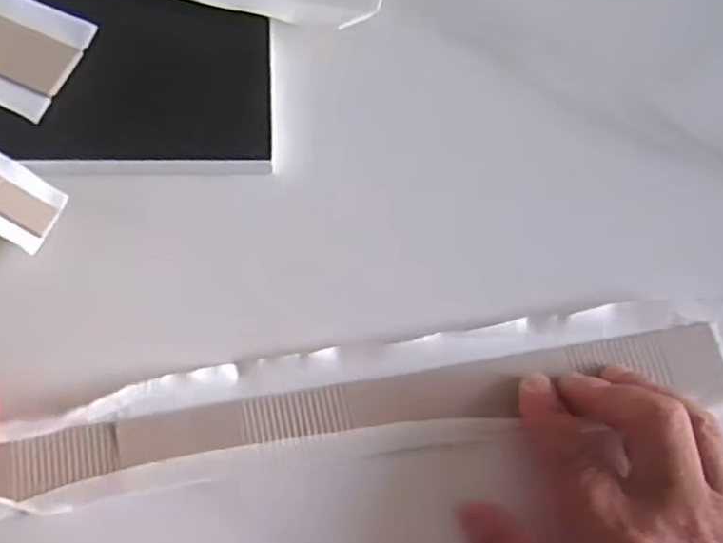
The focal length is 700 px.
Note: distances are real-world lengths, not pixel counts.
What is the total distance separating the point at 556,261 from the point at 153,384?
1.799 ft

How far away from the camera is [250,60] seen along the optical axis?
37.0 centimetres

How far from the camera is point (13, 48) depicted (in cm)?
34.7

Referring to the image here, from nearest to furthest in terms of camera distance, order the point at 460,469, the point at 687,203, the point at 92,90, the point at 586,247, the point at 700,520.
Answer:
1. the point at 700,520
2. the point at 460,469
3. the point at 92,90
4. the point at 687,203
5. the point at 586,247

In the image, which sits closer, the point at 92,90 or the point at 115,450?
the point at 115,450

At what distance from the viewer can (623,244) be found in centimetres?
70.2

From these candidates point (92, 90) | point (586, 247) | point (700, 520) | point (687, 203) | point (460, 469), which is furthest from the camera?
point (586, 247)

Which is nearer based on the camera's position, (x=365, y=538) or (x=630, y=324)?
(x=365, y=538)

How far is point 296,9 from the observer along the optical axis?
37.6cm

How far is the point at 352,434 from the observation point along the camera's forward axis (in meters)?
0.311

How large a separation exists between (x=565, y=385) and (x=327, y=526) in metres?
0.125

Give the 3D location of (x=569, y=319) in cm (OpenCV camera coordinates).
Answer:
(9.7, 2.4, 34.6)

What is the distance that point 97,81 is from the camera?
13.87 inches

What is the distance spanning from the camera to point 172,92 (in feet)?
1.192

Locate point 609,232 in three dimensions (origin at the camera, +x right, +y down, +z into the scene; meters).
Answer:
(0.237, -0.036, 0.720)

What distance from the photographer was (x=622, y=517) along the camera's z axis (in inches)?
10.83

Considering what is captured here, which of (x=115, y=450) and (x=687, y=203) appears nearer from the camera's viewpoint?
(x=115, y=450)

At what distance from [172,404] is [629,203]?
1.728 ft

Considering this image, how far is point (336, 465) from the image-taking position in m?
0.306

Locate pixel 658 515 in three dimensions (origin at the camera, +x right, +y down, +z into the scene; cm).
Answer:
(11.2, 9.4, 27.8)

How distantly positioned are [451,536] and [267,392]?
0.103 m

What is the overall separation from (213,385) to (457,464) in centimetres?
11.6

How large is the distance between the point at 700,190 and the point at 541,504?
0.412 metres
